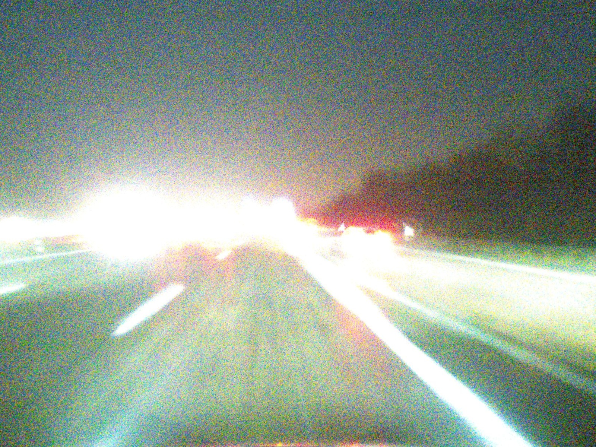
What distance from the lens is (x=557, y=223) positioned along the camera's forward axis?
37070mm

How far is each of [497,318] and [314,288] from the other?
473cm

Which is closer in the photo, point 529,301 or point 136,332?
point 136,332

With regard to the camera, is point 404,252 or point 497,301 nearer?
point 497,301

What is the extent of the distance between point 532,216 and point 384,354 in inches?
1441

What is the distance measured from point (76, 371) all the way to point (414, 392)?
3.31m

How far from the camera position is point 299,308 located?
10.7 m

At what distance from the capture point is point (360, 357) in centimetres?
673

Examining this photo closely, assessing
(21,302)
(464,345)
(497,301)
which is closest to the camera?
(464,345)

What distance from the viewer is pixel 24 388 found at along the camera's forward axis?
537 centimetres

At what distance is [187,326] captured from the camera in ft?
28.5

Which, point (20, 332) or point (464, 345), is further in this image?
point (20, 332)

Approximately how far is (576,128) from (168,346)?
144 feet

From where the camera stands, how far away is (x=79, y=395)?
5.18 metres

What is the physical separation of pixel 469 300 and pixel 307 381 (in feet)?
22.8

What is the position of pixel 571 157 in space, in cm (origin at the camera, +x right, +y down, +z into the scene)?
(1996, -464, 4452)

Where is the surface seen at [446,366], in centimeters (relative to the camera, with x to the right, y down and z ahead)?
(155, 142, 634)

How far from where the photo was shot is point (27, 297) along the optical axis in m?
11.8

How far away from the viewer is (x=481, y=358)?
6687 millimetres

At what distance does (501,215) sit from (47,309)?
43872mm

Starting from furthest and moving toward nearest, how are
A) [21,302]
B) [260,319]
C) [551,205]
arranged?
1. [551,205]
2. [21,302]
3. [260,319]

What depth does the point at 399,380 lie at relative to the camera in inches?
227

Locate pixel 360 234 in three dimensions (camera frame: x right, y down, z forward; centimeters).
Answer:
(247, 42, 2405)
